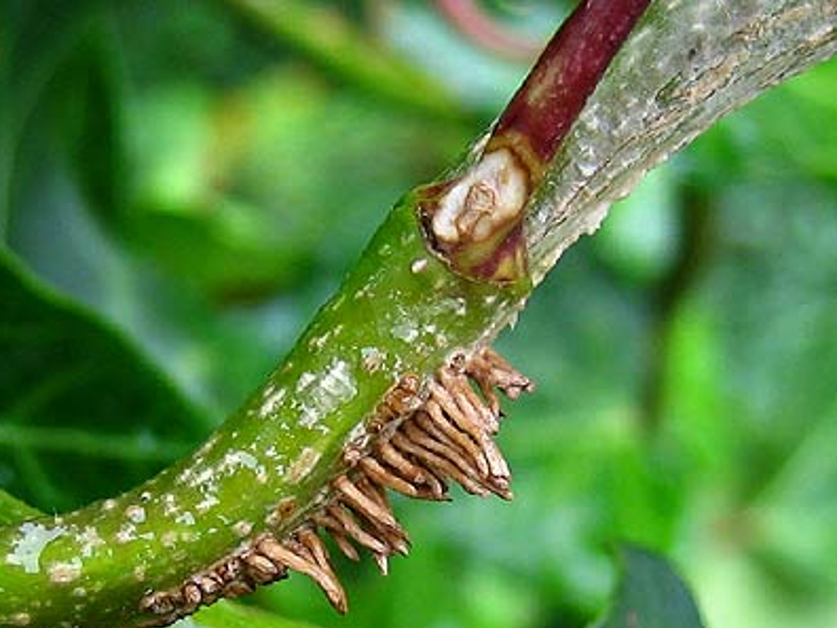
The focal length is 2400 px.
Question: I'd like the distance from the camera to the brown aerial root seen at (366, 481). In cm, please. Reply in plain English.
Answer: Looking through the camera, the brown aerial root seen at (366, 481) is about 10.5 centimetres away.

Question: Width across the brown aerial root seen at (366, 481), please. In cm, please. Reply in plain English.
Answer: The true width of the brown aerial root seen at (366, 481) is 0.5 centimetres.

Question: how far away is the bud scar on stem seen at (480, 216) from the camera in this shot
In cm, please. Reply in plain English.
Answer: From where the picture was taken, the bud scar on stem seen at (480, 216) is about 10.2 centimetres away.

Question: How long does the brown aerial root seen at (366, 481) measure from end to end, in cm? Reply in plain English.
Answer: The span of the brown aerial root seen at (366, 481) along its longest direction is 1.9 centimetres.

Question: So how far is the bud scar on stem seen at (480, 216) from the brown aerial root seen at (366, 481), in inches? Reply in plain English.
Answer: The 3D distance between the bud scar on stem seen at (480, 216) and the brown aerial root seen at (366, 481) comes to 0.5 inches.

